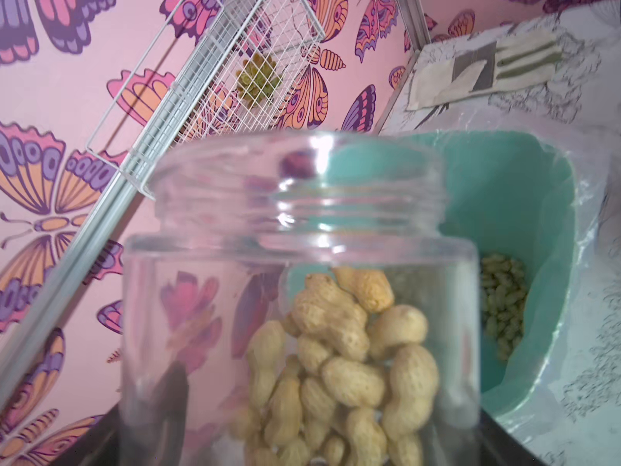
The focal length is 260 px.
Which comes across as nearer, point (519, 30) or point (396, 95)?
point (519, 30)

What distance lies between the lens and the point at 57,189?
323mm

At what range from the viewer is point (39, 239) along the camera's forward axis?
0.32 metres

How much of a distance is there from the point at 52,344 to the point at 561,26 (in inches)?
38.67

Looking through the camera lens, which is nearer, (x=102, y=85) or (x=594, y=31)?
(x=102, y=85)

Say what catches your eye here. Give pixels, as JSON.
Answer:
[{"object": "lidless jar", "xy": [300, 290]}]

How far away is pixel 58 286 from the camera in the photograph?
0.32 metres

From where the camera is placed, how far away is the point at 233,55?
42.6 centimetres

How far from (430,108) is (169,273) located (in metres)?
0.68

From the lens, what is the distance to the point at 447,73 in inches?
23.85

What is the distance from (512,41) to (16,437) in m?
1.04

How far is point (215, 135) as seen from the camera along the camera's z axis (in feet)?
1.45

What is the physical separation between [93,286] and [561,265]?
0.52 m

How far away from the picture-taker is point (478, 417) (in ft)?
0.22

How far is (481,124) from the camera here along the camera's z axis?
0.22 m

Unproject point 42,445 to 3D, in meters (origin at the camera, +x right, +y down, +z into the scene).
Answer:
(-0.397, 0.295, 0.371)

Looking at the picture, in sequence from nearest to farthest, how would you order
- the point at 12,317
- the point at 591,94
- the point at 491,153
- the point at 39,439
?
1. the point at 491,153
2. the point at 12,317
3. the point at 39,439
4. the point at 591,94

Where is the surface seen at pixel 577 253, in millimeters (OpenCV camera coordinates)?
(152, 11, 158)
